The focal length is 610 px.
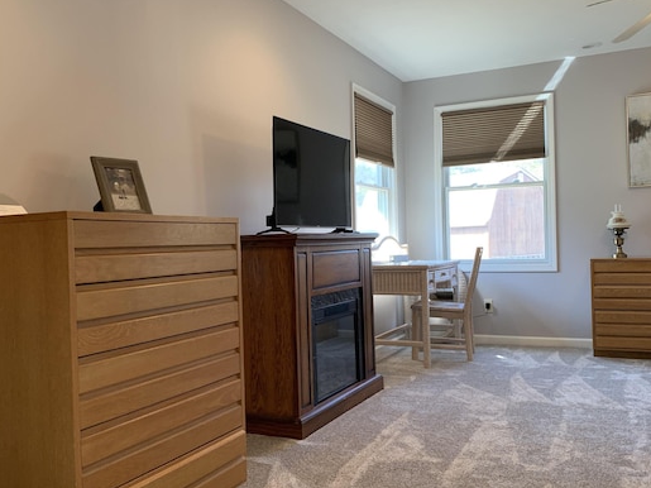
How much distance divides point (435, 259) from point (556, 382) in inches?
79.0

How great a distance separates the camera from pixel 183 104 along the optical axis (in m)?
2.89

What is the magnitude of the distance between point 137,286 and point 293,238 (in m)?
1.22

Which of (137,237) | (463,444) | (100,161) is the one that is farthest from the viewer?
(463,444)

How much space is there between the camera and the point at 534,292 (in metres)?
5.40

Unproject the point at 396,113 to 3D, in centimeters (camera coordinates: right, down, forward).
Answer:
(65, -121, 562)

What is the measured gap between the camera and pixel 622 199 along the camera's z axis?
511 centimetres

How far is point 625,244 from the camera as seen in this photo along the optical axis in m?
5.09

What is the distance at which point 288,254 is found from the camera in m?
2.93

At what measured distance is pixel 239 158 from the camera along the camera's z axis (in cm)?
332

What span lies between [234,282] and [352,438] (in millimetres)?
1119

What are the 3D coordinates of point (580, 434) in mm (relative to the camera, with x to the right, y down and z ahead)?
(1194, 890, 2862)

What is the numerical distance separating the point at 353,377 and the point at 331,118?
1.89 meters

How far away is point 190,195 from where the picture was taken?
293 centimetres

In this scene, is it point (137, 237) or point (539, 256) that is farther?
point (539, 256)

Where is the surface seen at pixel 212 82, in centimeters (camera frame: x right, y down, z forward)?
(-58, -83, 310)

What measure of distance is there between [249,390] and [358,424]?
580 millimetres

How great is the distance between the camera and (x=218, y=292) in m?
2.11

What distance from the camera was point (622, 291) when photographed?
183 inches

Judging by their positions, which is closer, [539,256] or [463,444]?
[463,444]

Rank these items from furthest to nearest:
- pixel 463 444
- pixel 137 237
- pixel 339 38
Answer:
pixel 339 38 > pixel 463 444 > pixel 137 237

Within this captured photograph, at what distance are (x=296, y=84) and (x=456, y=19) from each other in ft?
4.14
